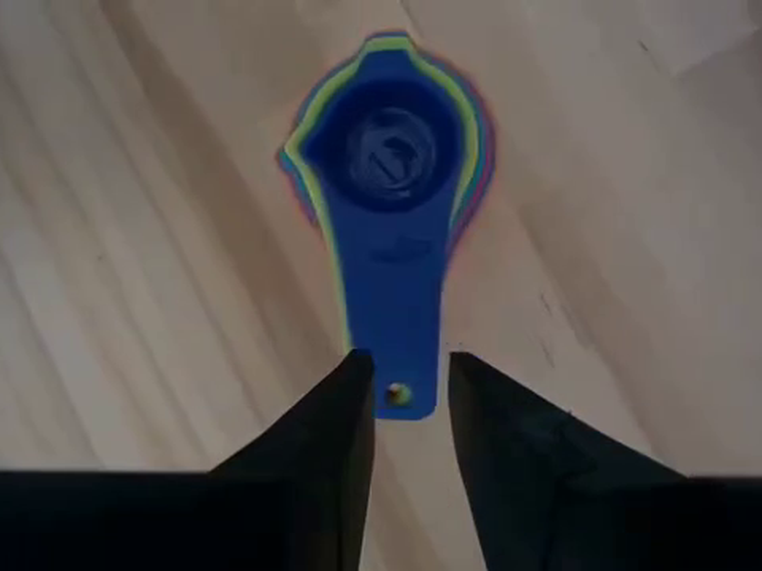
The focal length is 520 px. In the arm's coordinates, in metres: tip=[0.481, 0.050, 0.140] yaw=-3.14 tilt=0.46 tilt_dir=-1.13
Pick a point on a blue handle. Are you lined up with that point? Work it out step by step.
Blue handle: pixel (400, 394)
Going straight down, the gripper lands at: (457, 347)
Gap right in the image ≈ -0.018 m
Gap up in the image ≈ -0.014 m
Image right, in the arm's axes = (cos(yaw), sin(yaw)) = (cos(-3.14), sin(-3.14)) = (-1.000, -0.002)
Image up, in the arm's axes = (-sin(yaw), cos(yaw)) = (0.002, -1.000)
Move = gap right × image right + gap up × image up = -0.018 × (-1.000, -0.002) + (-0.014) × (0.002, -1.000) = (0.018, 0.014) m
Target = tip + move = (0.481, 0.050) + (0.018, 0.014) = (0.499, 0.064) m
Length of the move = √(0.018² + 0.014²) = 0.023 m
Lined up (within 0.02 m)? 0.023 ≥ 0.02, so no
